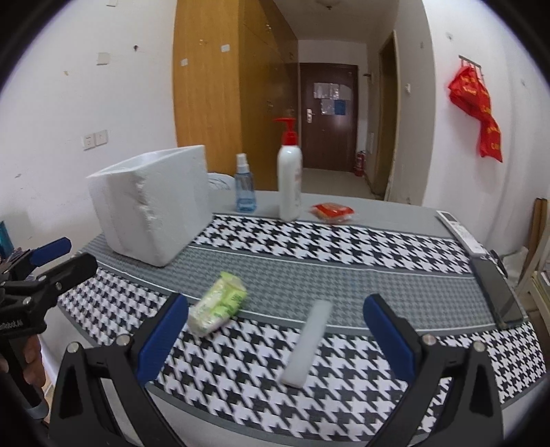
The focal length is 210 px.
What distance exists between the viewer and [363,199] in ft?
1.678

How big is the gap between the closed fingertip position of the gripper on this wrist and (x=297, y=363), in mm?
90

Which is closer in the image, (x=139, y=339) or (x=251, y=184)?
(x=139, y=339)

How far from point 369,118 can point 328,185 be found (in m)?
1.427

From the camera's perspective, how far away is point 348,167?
11.745 ft

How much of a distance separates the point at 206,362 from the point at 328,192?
2727 millimetres

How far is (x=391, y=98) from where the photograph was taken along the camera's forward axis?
6.250 ft

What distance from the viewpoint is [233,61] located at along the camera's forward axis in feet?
3.467

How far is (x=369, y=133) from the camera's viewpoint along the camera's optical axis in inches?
112.59

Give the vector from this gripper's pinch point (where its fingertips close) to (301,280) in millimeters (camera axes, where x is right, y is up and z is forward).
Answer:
(34, -26, 147)

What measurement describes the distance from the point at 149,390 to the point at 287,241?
0.301 meters

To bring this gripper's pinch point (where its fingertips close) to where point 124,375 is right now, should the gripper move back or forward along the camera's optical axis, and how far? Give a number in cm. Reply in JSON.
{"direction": "back", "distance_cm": 8.5}

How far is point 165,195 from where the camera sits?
280 mm

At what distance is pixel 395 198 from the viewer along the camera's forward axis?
1.716 meters

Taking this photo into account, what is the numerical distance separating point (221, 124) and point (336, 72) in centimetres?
283.6

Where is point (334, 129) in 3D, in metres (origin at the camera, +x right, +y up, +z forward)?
(1.057, 1.850, 3.298)

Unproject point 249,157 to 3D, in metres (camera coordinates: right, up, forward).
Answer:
(-0.198, 0.588, 1.542)

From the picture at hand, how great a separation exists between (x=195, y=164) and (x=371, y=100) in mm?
3411

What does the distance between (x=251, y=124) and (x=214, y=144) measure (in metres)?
0.327

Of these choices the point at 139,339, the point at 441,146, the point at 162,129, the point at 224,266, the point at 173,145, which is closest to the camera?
the point at 139,339

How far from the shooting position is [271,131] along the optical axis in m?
1.978

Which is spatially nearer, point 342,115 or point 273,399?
point 273,399

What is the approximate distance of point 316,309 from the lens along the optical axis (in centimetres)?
22.0

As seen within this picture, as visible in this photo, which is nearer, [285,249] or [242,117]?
[285,249]

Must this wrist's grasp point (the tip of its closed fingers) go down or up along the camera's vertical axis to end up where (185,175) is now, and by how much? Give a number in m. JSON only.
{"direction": "up", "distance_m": 0.135}

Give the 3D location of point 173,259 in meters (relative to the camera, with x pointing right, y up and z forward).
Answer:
(-0.170, -0.043, 0.320)

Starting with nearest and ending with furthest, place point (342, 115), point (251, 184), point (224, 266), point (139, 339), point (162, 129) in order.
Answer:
point (139, 339) → point (224, 266) → point (251, 184) → point (162, 129) → point (342, 115)
